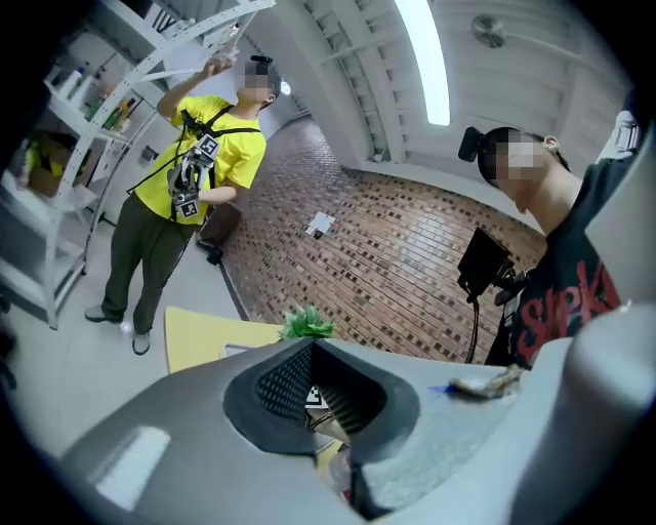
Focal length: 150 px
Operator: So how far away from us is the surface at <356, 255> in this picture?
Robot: It's roughly 127.2 centimeters from the lens.
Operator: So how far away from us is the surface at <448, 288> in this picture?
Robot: It's roughly 89.9 centimeters from the lens.
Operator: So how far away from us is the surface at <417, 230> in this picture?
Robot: It's roughly 112.4 centimeters from the lens.
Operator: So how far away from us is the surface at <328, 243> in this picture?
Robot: It's roughly 142.9 centimeters from the lens.
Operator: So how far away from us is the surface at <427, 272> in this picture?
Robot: It's roughly 99.3 centimeters from the lens.
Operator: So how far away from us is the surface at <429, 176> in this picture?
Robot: It's roughly 125.9 centimeters from the lens.
